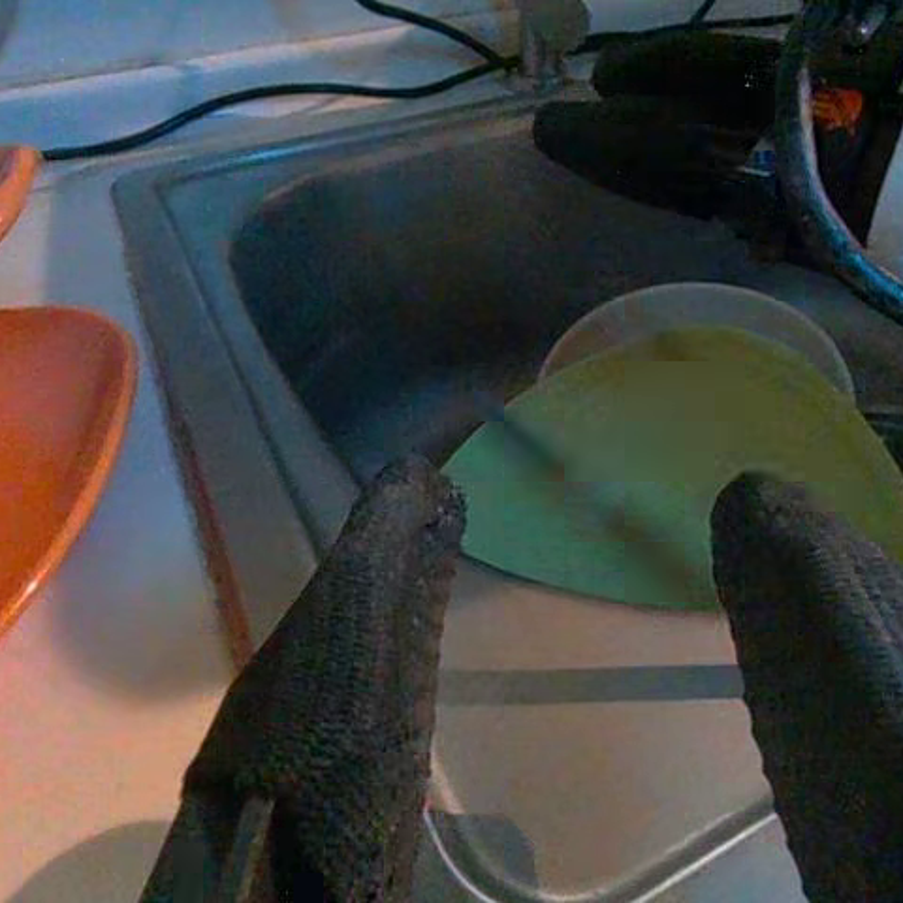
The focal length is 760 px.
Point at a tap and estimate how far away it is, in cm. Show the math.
Position in the image: (538, 57)
Edges: (520, 45), (578, 45)
Apparent span = 578 - 520 = 58 px
Real span ≈ 3.4 cm
Depth = focal length · real span / apparent span = 760 · 3.4 / 58 = 44.6 cm
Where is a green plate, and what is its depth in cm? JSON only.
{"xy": [657, 422], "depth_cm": 36.7}
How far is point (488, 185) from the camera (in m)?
0.436
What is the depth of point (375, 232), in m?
0.405
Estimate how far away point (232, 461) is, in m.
0.190
